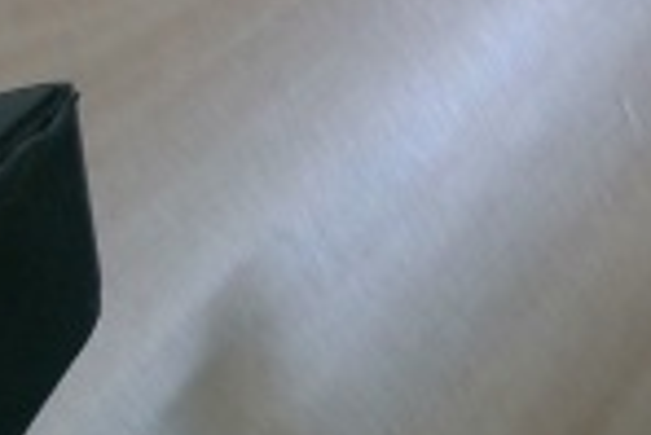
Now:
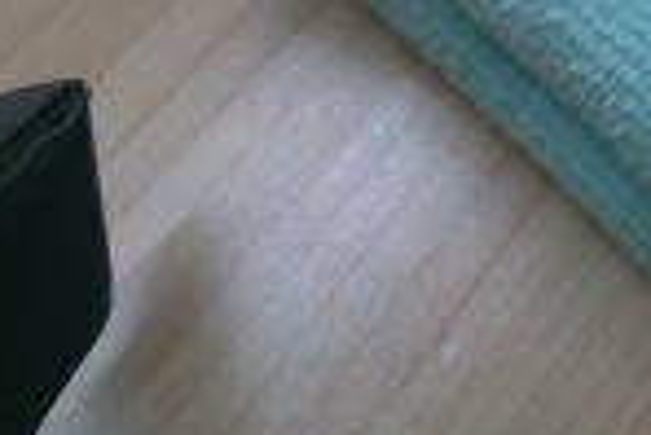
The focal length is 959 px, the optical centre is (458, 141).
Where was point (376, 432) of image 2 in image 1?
out of view
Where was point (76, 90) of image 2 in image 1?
on the gripper
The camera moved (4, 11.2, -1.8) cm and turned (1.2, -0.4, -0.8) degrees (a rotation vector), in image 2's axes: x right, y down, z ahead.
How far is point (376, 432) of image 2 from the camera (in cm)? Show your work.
Same point in image 1: out of view, so can't triangulate
Estimated depth ~ 10.7 cm
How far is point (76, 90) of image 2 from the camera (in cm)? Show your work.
Same point in image 1: it moves with the camera, so can't triangulate
Estimated depth ~ 9.0 cm
